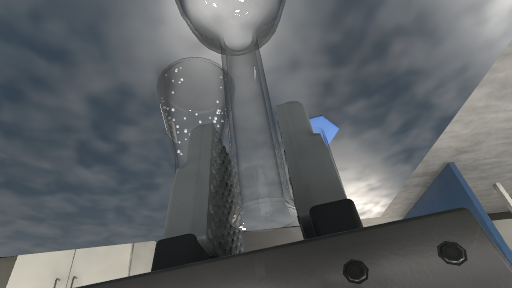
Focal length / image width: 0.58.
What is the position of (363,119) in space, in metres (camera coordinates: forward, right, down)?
(0.420, 0.149, -0.034)

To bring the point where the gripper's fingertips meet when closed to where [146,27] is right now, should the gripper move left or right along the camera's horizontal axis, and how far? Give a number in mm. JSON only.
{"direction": "left", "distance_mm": 102}

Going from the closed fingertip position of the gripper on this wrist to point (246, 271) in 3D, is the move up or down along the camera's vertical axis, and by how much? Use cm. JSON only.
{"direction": "down", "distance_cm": 2.6}

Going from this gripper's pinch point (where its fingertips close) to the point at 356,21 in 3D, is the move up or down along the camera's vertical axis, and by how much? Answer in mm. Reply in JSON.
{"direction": "up", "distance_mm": 124}

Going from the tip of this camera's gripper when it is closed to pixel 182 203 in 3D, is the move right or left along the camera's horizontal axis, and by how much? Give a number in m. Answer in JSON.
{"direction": "left", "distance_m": 0.022}

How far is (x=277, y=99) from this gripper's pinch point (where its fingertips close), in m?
0.25

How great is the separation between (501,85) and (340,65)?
67.75 inches

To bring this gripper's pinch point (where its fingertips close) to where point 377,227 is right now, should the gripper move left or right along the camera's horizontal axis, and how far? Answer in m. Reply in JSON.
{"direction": "right", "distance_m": 0.025}

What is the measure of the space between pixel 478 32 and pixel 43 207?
65.7 centimetres

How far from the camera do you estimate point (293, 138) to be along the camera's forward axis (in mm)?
100

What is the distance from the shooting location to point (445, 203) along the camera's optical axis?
2184 millimetres

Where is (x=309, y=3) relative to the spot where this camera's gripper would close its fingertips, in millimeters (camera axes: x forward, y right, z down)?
(151, 50, -132)

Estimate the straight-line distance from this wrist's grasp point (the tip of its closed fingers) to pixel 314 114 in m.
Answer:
0.28

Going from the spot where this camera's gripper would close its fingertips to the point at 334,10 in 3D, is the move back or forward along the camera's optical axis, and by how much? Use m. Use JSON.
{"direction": "forward", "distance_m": 0.159}

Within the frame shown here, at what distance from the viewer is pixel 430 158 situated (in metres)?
2.06

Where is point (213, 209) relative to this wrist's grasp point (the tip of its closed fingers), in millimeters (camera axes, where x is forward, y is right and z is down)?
(-40, -13, 18)

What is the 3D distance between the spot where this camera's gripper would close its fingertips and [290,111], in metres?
0.03

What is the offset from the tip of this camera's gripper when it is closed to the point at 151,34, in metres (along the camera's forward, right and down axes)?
(0.156, -0.099, -0.105)

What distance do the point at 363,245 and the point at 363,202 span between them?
607 millimetres

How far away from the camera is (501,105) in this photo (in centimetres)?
170.2
